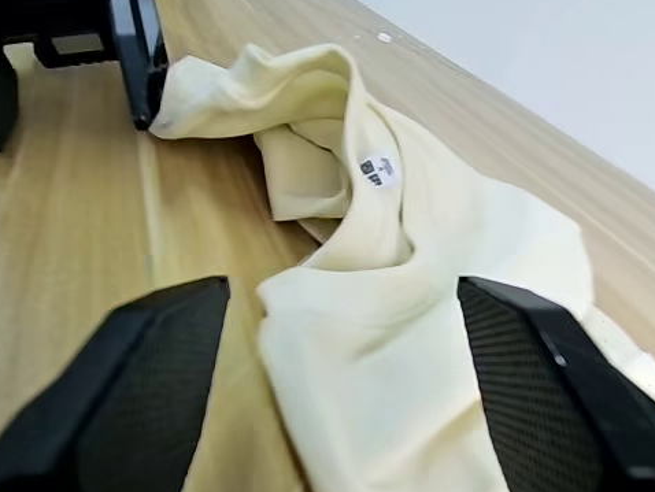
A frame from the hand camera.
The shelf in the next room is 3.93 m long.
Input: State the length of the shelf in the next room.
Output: The shelf in the next room is 3.93 m long.
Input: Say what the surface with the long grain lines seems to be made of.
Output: It seems to be made of wood or a wood-look material.
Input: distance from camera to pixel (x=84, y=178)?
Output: 17.8 cm
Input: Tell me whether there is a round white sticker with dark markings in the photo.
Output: Yes, there is a round white sticker with dark markings.
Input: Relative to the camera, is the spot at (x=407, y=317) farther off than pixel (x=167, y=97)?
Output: no
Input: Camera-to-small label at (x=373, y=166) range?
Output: 19.2 cm
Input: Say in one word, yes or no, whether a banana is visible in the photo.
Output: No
